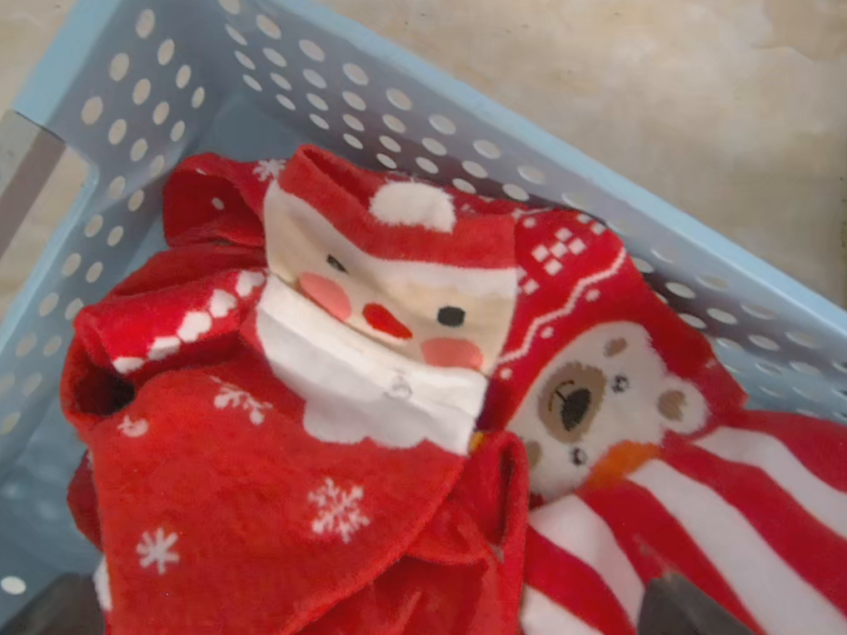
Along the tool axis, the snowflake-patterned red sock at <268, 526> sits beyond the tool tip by 3.4 centimetres.
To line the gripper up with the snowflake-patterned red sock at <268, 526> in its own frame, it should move 2.1 centimetres to the left and 2.6 centimetres down.
